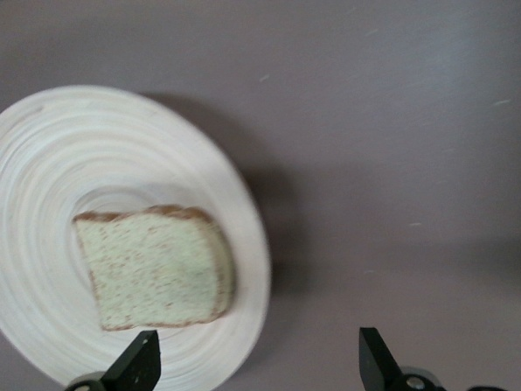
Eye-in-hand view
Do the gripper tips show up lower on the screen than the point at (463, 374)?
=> No.
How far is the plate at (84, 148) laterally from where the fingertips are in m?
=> Left 0.162 meters.
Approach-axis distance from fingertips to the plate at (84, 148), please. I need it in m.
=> 0.146 meters.
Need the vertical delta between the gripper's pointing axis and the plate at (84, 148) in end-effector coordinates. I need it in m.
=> Up 0.099 meters.
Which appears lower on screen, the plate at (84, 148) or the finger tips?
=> The finger tips.
